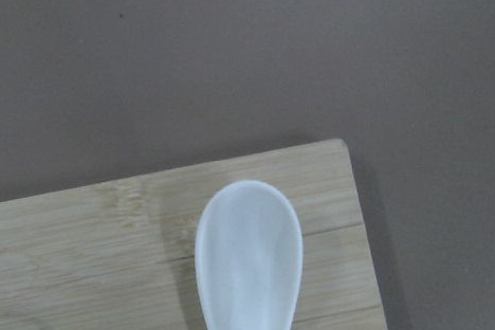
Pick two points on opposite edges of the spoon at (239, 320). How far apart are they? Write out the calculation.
Real span ≈ 3.0 cm
Opposite edges: (205, 320), (291, 320)
Span in the image = 291 - 205 = 86 px
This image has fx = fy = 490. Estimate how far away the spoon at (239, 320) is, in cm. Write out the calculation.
Distance from the camera = focal length * real span / span in the image = 490 * 3.0 / 86 = 17.1 cm
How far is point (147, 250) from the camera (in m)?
0.181
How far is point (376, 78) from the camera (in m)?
0.204
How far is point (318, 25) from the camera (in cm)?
20.5
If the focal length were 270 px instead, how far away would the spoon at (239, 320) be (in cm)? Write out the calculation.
Distance from the camera = focal length * real span / span in the image = 270 * 3.0 / 86 = 9.4 cm
